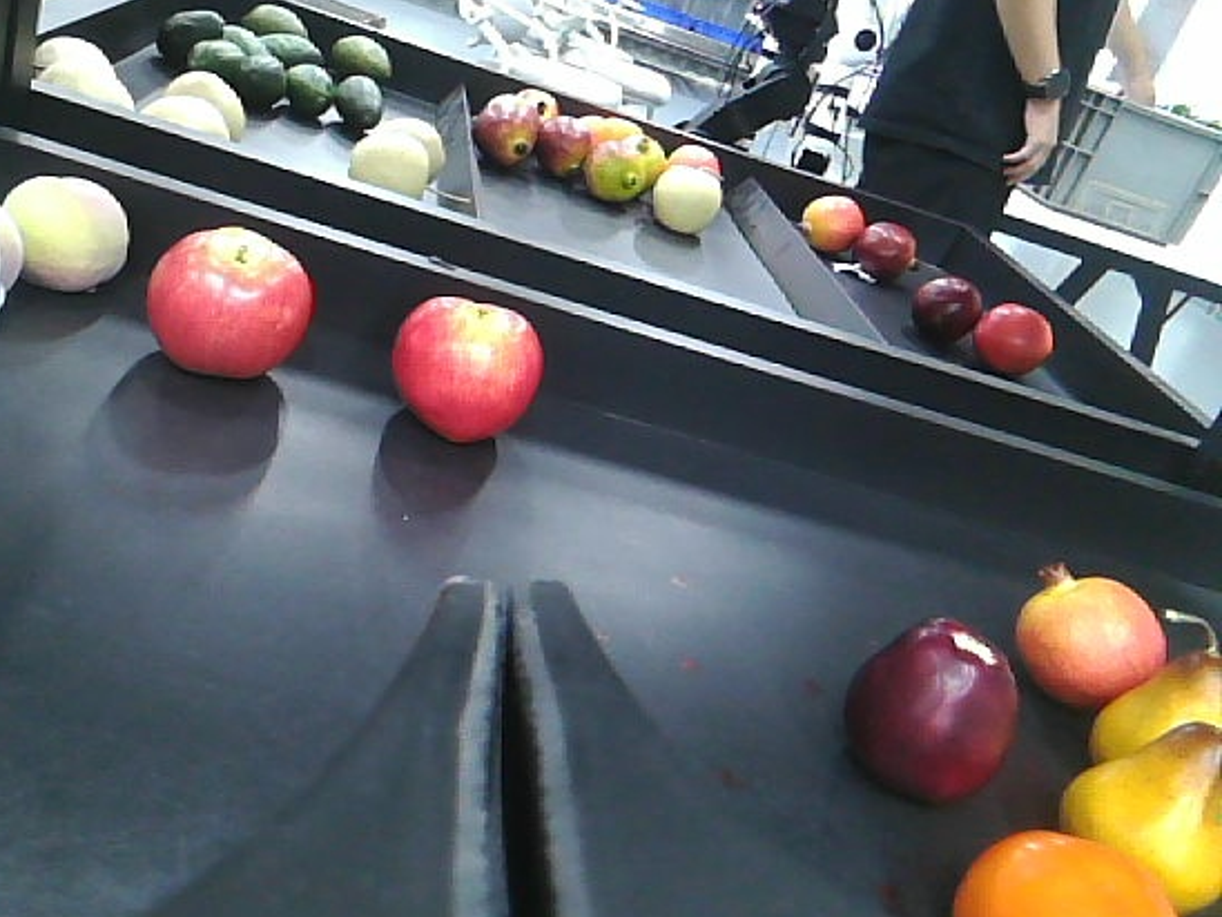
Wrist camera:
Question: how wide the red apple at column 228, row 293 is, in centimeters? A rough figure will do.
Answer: approximately 10 centimeters

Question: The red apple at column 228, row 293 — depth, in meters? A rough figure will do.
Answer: approximately 0.66 meters

